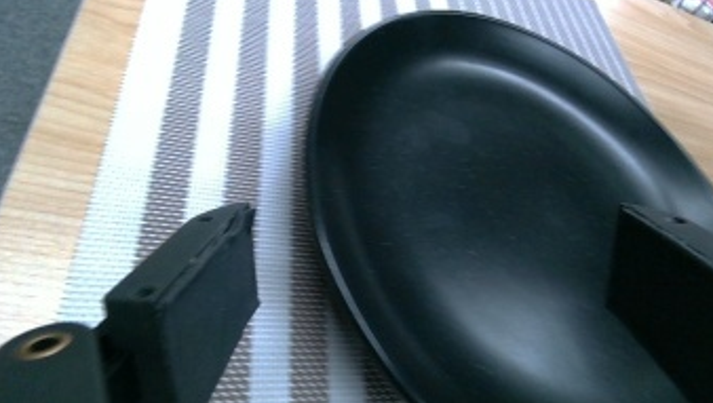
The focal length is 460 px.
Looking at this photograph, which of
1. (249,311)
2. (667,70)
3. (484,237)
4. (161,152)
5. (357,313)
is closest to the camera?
(249,311)

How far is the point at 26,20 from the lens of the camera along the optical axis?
0.981 m

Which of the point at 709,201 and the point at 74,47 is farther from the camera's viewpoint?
the point at 709,201

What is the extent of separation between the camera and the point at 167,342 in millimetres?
67

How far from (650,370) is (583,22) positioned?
25.8 centimetres

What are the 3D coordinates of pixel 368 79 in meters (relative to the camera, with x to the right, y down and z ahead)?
(0.005, -0.049, 0.185)

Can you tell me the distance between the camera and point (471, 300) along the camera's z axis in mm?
167

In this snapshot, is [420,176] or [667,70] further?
[667,70]

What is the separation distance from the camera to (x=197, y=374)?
2.99 inches

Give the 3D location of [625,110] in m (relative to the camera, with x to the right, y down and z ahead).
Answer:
(0.144, -0.049, 0.233)

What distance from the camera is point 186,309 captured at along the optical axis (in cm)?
7.1

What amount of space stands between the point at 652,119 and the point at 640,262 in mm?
184

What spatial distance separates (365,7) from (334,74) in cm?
9.4

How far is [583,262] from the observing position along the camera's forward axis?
19.4 cm

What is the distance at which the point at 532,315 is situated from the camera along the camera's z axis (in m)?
0.173

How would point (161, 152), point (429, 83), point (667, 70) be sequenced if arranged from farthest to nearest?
point (667, 70), point (429, 83), point (161, 152)

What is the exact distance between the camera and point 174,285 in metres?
0.070

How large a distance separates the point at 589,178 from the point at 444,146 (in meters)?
0.083

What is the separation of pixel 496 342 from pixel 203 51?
159 millimetres

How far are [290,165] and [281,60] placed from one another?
0.054 meters

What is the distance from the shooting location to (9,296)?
124mm

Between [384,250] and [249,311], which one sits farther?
[384,250]

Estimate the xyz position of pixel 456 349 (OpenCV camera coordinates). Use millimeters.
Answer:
(34, 50, 153)
